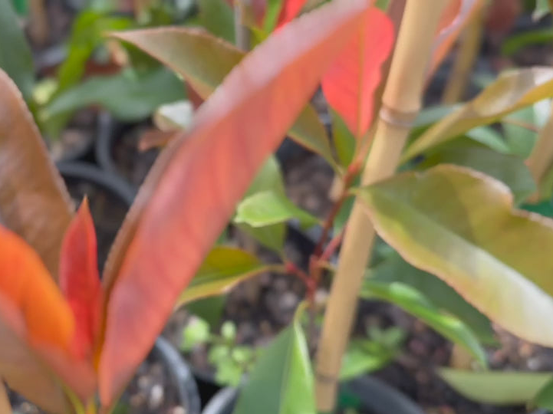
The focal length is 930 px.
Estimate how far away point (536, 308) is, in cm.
26.6
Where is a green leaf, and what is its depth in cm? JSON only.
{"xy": [213, 70], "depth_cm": 32.1}
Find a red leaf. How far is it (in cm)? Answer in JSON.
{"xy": [81, 280], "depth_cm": 24.4}
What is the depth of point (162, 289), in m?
0.217
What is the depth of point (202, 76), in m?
0.319
